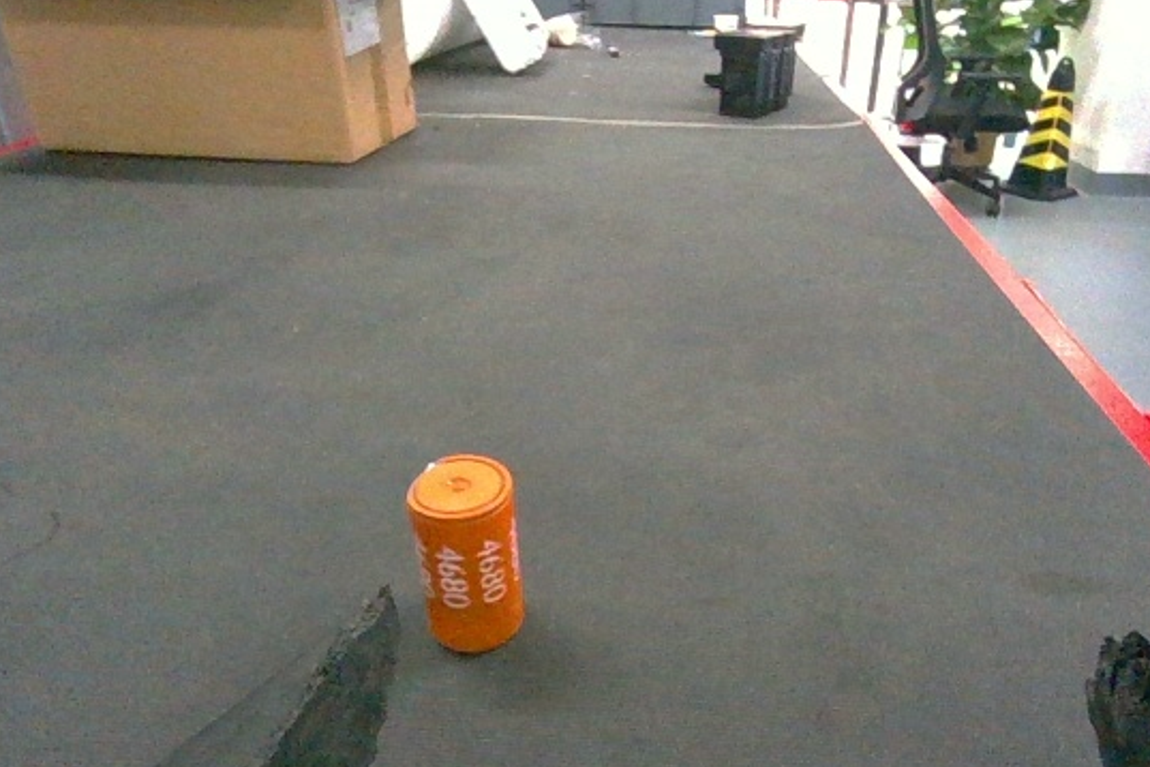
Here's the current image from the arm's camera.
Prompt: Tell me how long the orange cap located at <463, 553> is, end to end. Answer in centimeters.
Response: roughly 9.2 cm

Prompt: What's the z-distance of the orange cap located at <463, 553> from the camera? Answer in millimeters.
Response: roughly 359 mm

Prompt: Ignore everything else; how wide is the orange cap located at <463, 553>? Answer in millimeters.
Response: roughly 42 mm

